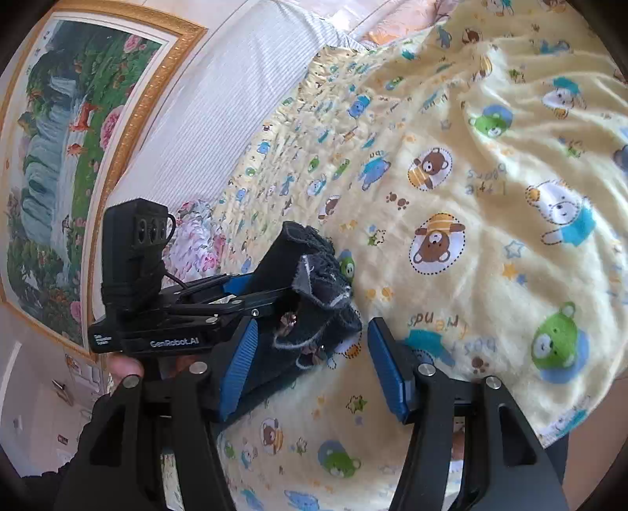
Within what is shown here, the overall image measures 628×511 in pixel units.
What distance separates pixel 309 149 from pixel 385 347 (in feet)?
1.025

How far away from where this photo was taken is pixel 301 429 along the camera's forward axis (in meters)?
0.127

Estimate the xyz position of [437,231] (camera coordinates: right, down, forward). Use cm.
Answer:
(6.3, -1.4, 11.0)

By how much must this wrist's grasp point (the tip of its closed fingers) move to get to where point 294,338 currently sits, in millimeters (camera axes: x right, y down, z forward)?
(-11, 9, 5)

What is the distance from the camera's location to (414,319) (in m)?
0.102

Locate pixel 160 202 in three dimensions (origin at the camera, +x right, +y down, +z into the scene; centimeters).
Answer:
(-45.9, -17.5, 62.0)

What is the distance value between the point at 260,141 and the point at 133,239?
0.531 m

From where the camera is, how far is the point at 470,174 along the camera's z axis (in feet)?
0.336

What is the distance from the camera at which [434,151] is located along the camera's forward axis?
0.129 metres

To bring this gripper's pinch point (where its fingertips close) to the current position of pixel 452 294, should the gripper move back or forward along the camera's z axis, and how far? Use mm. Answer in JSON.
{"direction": "back", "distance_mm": 38}

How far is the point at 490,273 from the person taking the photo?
0.261 feet

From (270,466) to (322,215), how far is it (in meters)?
0.220

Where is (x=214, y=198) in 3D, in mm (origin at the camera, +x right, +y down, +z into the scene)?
(-287, -181, 661)

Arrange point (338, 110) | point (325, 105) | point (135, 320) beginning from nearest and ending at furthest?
point (135, 320) → point (338, 110) → point (325, 105)

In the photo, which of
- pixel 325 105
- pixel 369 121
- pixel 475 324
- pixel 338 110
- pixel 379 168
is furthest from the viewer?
pixel 325 105

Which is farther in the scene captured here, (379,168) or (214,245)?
(214,245)

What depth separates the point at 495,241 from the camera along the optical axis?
0.081 meters

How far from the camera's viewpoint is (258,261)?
0.318 meters

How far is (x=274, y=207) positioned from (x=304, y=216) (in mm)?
110

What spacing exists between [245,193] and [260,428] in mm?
500

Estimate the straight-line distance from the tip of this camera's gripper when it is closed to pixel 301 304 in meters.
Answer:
0.014

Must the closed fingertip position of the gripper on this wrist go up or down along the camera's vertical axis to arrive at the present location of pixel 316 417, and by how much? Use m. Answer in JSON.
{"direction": "down", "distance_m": 0.057}

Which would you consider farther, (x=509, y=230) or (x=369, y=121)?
(x=369, y=121)

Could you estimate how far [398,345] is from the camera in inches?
3.45

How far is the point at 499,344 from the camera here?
66 millimetres

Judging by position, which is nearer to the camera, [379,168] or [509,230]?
[509,230]

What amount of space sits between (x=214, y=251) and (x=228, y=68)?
52.7 centimetres
